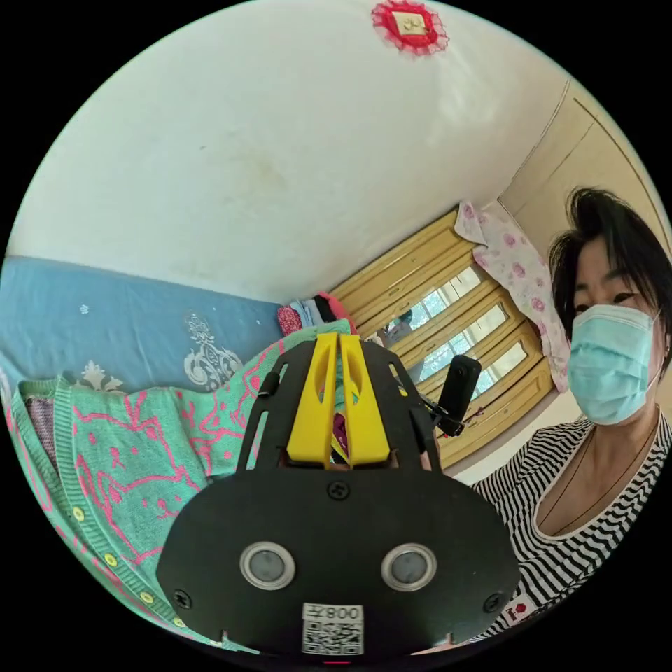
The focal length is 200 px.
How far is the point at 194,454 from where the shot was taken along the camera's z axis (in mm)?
318

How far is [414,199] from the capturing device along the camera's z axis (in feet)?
3.468

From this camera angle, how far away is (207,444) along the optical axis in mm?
370

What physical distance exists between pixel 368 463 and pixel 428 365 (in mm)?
1720

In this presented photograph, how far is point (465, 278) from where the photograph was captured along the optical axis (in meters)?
1.473

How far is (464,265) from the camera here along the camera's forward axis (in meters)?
1.449

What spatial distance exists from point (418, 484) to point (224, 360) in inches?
28.90

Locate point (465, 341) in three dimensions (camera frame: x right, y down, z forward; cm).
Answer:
(109.3, -0.7, 150.9)

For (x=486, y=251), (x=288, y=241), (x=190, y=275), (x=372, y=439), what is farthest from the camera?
(x=486, y=251)

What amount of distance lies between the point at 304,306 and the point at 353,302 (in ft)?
1.909

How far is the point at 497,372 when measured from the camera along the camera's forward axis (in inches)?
56.18

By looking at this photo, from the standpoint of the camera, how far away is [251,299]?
1062 millimetres

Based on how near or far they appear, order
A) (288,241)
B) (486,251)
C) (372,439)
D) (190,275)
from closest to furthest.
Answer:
(372,439) < (190,275) < (288,241) < (486,251)

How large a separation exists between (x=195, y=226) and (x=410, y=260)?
1.553 meters

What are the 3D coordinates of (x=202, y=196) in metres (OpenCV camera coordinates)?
(-0.387, -0.411, 0.379)

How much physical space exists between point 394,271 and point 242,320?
49.21 inches

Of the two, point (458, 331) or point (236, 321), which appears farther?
point (458, 331)

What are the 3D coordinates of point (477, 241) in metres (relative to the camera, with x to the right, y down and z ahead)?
(1.240, -0.901, 1.378)

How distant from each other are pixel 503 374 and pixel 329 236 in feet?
5.989

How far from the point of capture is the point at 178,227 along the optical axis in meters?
0.407

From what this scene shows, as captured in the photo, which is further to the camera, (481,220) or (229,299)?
(481,220)

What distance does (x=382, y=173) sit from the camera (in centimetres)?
71.2
